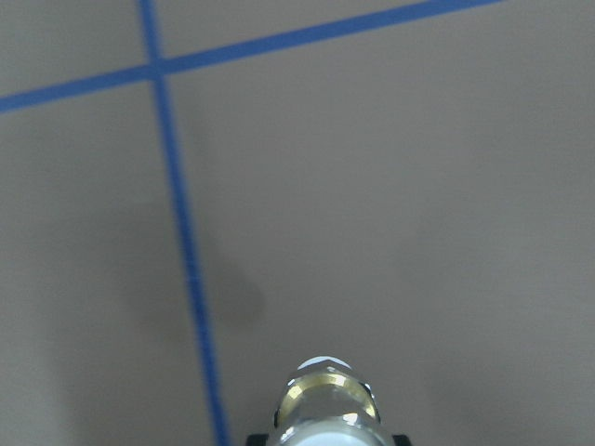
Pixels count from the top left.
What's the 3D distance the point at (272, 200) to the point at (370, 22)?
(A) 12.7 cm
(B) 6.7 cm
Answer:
A
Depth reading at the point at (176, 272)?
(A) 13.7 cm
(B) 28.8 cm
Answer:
B
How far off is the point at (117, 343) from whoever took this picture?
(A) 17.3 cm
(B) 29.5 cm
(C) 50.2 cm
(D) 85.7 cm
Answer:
B
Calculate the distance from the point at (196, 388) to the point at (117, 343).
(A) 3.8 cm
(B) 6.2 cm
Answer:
B
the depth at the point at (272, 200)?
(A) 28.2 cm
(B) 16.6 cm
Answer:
A
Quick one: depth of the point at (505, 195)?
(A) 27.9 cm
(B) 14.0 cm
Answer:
A
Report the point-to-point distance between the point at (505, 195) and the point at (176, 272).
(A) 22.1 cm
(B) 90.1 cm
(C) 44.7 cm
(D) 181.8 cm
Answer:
A
